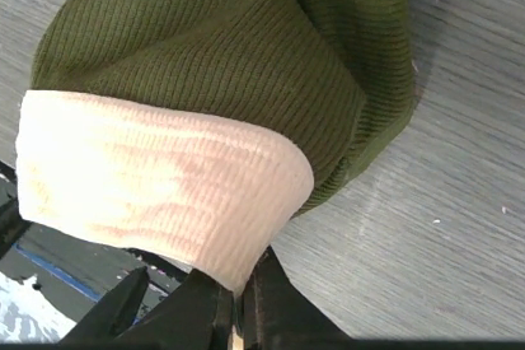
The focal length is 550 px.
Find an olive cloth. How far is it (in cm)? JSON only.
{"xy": [220, 96], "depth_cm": 12.7}
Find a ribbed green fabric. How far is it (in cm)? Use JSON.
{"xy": [238, 18], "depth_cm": 14.0}
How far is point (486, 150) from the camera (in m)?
0.172
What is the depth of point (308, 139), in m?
0.132
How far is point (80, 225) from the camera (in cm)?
13.6
